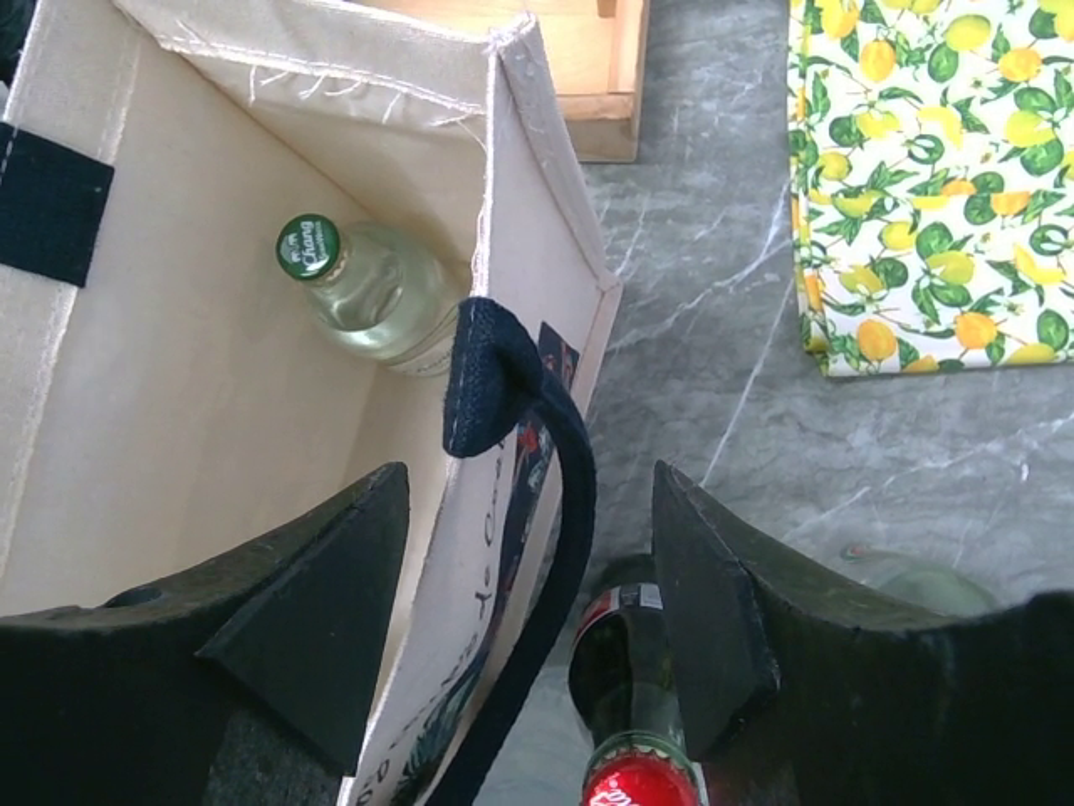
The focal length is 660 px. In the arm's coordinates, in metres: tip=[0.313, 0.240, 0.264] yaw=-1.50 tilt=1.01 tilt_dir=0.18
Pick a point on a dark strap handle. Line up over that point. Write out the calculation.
Dark strap handle: at (500, 382)
Spot straight below the gripper: (619, 483)
Error right in the image ≈ -0.004 m
Error up in the image ≈ 0.021 m
Image right, in the arm's axes = (cos(yaw), sin(yaw)) = (cos(-1.50), sin(-1.50)) = (0.071, -0.997)
Image up, in the arm's axes = (-sin(yaw), cos(yaw)) = (0.997, 0.071)
Move = error right · image right + error up · image up = -0.004 · (0.071, -0.997) + 0.021 · (0.997, 0.071) = (0.021, 0.005) m
Target = tip + move = (0.313, 0.240) + (0.021, 0.005) = (0.334, 0.245) m
Distance to move = √(0.021² + 0.005²) = 0.022 m
Lined up before the move (within 0.02 m)? 0.022 ≥ 0.02, so no
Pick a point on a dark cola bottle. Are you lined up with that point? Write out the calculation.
Dark cola bottle: at (621, 679)
Spot straight below the gripper: (619, 483)
Error right in the image ≈ 0.015 m
Error up in the image ≈ -0.061 m
Image right, in the arm's axes = (cos(yaw), sin(yaw)) = (cos(-1.50), sin(-1.50)) = (0.071, -0.997)
Image up, in the arm's axes = (-sin(yaw), cos(yaw)) = (0.997, 0.071)
Move = error right · image right + error up · image up = 0.015 · (0.071, -0.997) + (-0.061) · (0.997, 0.071) = (-0.060, -0.019) m
Target = tip + move = (0.313, 0.240) + (-0.060, -0.019) = (0.253, 0.221) m
Distance to move = √((-0.060)² + (-0.019)²) = 0.063 m
Lined up (within 0.02 m)? 0.063 ≥ 0.02, so no
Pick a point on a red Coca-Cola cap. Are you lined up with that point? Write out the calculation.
Red Coca-Cola cap: at (635, 779)
Spot straight below the gripper: (619, 483)
Error right in the image ≈ 0.022 m
Error up in the image ≈ -0.070 m
Image right, in the arm's axes = (cos(yaw), sin(yaw)) = (cos(-1.50), sin(-1.50)) = (0.071, -0.997)
Image up, in the arm's axes = (-sin(yaw), cos(yaw)) = (0.997, 0.071)
Move = error right · image right + error up · image up = 0.022 · (0.071, -0.997) + (-0.070) · (0.997, 0.071) = (-0.068, -0.027) m
Target = tip + move = (0.313, 0.240) + (-0.068, -0.027) = (0.245, 0.213) m
Distance to move = √((-0.068)² + (-0.027)²) = 0.073 m
Lined up (within 0.02 m)? 0.073 ≥ 0.02, so no
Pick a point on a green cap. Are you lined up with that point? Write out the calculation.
Green cap: at (307, 247)
Spot straight below the gripper: (619, 483)
Error right in the image ≈ -0.106 m
Error up in the image ≈ 0.091 m
Image right, in the arm's axes = (cos(yaw), sin(yaw)) = (cos(-1.50), sin(-1.50)) = (0.071, -0.997)
Image up, in the arm's axes = (-sin(yaw), cos(yaw)) = (0.997, 0.071)
Move = error right · image right + error up · image up = -0.106 · (0.071, -0.997) + 0.091 · (0.997, 0.071) = (0.083, 0.112) m
Target = tip + move = (0.313, 0.240) + (0.083, 0.112) = (0.396, 0.352) m
Distance to move = √(0.083² + 0.112²) = 0.139 m
Lined up (within 0.02 m)? 0.139 ≥ 0.02, so no
